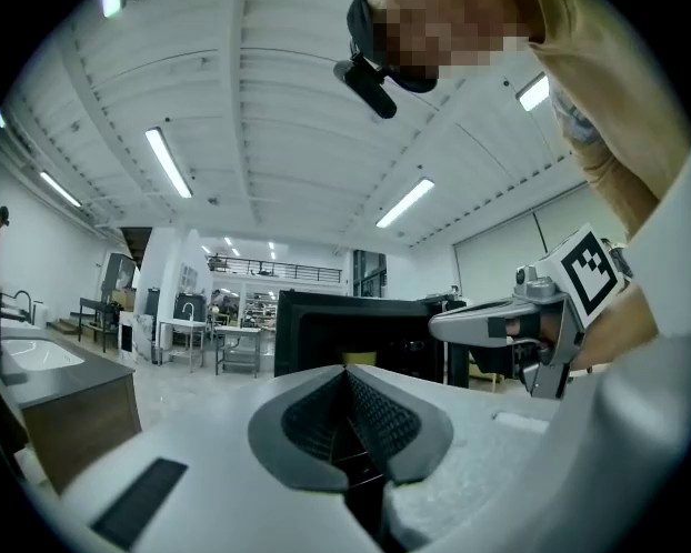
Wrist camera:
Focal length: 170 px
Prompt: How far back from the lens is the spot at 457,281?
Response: I'd estimate 288.4 centimetres.

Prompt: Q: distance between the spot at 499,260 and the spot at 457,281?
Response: 86.8 centimetres or so.

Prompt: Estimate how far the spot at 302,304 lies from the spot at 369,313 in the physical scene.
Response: Best guess: 11.9 centimetres.

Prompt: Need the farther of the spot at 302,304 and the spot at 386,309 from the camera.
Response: The spot at 386,309 is deeper.

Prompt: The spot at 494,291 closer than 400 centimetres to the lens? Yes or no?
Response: yes

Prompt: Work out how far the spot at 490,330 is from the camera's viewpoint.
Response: Looks like 11.3 centimetres.

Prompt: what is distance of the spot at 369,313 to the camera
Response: That's 29.6 centimetres.

